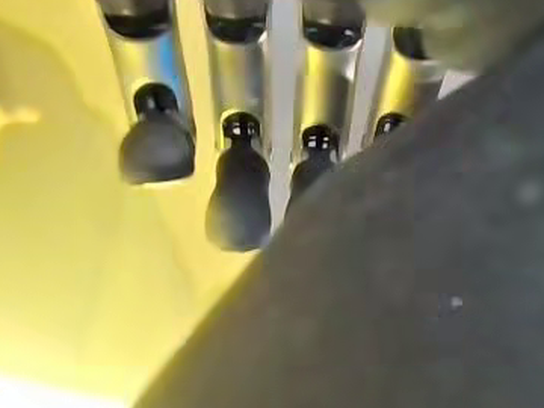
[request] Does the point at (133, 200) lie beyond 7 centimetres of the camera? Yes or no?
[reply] Yes.
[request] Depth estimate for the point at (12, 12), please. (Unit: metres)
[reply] Roughly 0.125 metres.
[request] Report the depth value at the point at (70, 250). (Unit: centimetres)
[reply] Roughly 13.2 centimetres.
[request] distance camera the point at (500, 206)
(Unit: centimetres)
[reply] Roughly 3.9 centimetres.
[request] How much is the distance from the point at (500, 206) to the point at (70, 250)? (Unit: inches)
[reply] Roughly 4.7 inches.
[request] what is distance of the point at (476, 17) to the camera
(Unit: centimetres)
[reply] Roughly 4.8 centimetres.
